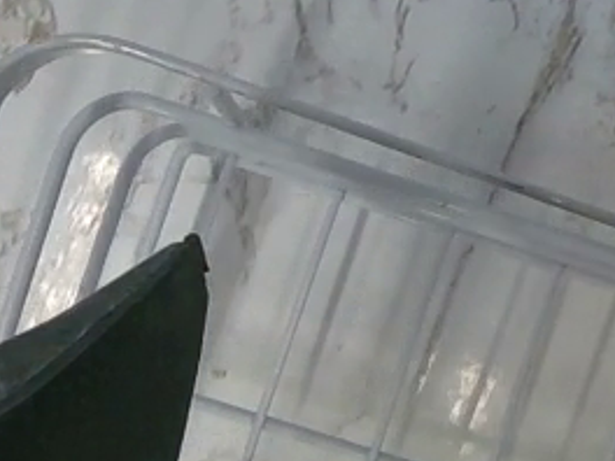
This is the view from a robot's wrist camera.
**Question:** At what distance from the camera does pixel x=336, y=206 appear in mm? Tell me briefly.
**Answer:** Pixel x=336, y=206 sits about 262 mm away.

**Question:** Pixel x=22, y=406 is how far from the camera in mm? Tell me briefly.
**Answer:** About 91 mm from the camera.

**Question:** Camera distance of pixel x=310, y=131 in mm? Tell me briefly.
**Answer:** It's roughly 261 mm from the lens.

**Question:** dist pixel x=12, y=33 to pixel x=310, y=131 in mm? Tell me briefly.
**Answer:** About 88 mm, straight-line.

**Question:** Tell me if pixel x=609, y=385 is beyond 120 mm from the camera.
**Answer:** yep

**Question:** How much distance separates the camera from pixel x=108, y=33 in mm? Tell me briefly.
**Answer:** It's 262 mm away.

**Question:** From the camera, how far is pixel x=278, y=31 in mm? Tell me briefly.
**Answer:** About 259 mm.

